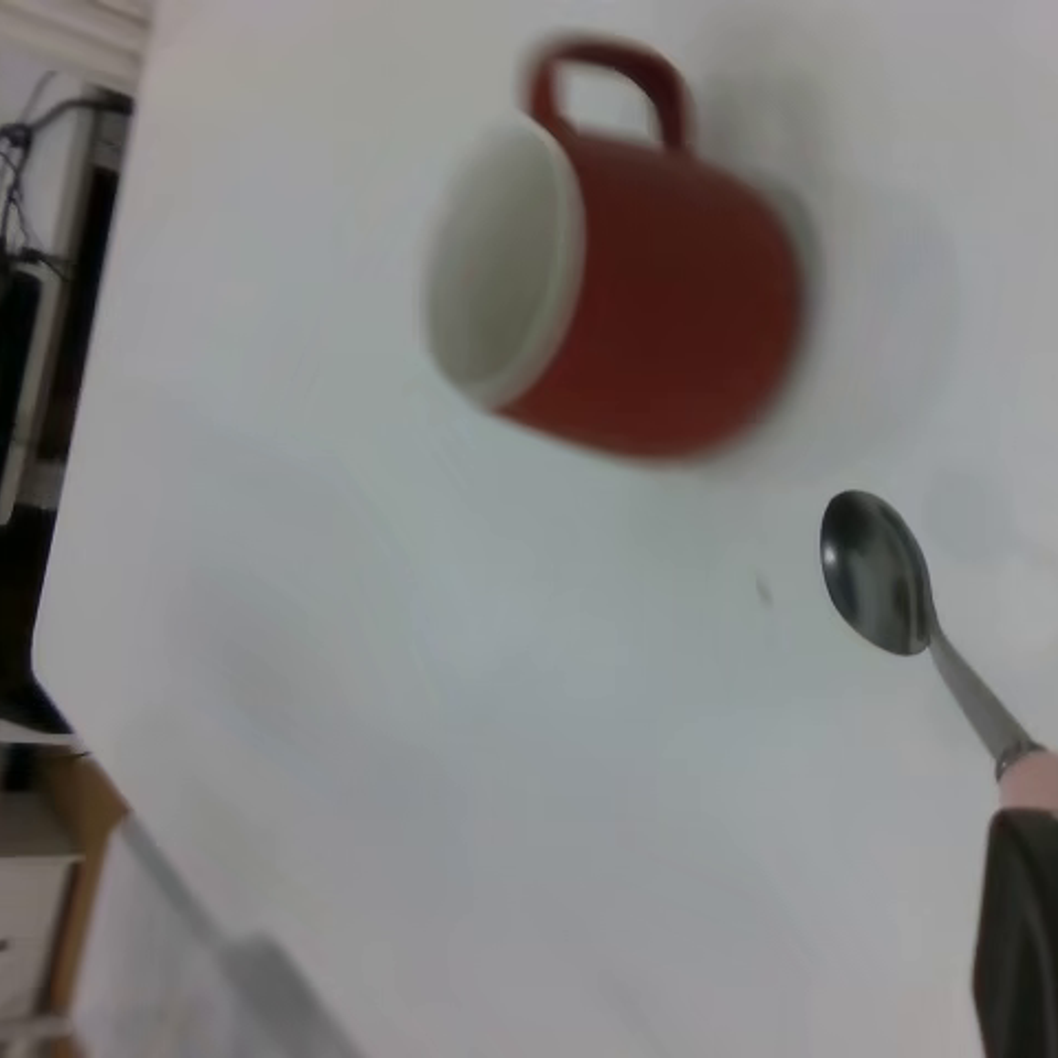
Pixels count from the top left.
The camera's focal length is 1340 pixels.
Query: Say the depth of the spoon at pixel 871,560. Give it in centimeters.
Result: 21 centimeters.
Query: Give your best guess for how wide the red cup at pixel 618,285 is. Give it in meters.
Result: That'd be about 0.11 meters.
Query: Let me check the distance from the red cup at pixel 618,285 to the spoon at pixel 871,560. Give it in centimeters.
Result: 16 centimeters or so.
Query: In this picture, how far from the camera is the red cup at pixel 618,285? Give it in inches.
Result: About 14 inches.
